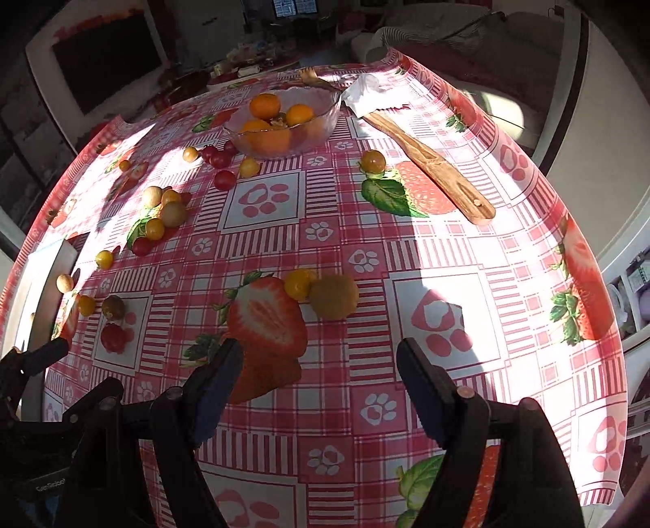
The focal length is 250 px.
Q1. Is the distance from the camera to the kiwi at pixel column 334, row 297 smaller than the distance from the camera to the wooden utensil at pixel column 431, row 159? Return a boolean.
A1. true

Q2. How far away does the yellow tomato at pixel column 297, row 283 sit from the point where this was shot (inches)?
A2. About 5.6 inches.

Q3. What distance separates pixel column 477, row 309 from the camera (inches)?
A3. About 5.3 inches from the camera.

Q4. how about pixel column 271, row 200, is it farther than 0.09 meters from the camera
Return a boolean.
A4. true

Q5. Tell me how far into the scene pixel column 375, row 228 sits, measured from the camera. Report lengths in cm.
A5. About 17.6 centimeters.

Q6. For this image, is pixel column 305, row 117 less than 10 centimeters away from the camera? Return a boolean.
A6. false

